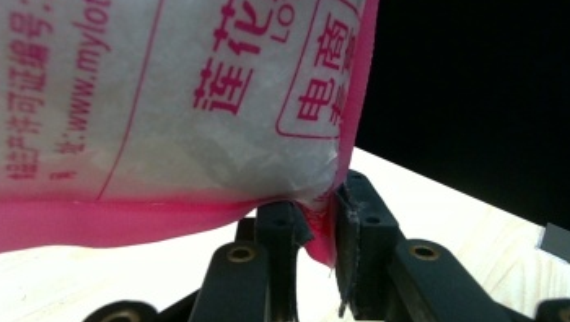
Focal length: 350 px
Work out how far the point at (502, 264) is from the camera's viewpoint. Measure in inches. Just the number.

9.1

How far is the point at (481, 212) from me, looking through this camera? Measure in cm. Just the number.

28.4

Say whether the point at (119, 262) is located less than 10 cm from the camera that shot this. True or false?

false

